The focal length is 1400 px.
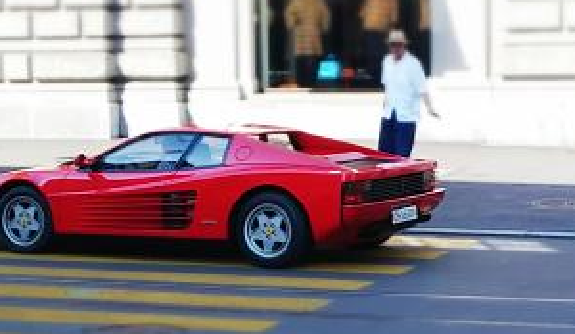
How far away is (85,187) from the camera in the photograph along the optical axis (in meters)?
12.9

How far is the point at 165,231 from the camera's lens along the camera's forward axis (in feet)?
41.1

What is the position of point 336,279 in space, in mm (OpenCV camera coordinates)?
(398, 915, 11506)

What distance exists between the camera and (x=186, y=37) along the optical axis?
23.8 m

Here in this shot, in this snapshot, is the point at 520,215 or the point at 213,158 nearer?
the point at 213,158

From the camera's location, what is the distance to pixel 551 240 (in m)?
13.6

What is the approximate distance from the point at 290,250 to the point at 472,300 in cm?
202

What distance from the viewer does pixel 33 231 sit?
1315cm

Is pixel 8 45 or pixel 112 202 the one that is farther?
pixel 8 45

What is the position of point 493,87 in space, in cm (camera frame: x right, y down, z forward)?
(319, -124, 2191)

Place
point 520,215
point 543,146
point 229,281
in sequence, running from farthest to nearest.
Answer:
point 543,146, point 520,215, point 229,281

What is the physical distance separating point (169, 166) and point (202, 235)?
0.72m

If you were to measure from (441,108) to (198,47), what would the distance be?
4391 mm

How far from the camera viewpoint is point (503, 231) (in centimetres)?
1399

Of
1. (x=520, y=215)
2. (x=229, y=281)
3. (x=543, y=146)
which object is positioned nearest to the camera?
(x=229, y=281)

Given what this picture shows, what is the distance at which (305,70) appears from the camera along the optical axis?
23.8 meters

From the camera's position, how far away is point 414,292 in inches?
428

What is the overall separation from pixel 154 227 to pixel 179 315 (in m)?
2.69

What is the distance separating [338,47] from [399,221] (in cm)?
1153

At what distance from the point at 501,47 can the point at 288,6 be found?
153 inches

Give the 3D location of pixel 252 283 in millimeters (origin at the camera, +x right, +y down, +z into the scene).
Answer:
(-288, 941, 11410)

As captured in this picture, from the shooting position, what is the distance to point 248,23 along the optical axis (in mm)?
23725

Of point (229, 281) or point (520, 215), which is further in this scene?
point (520, 215)
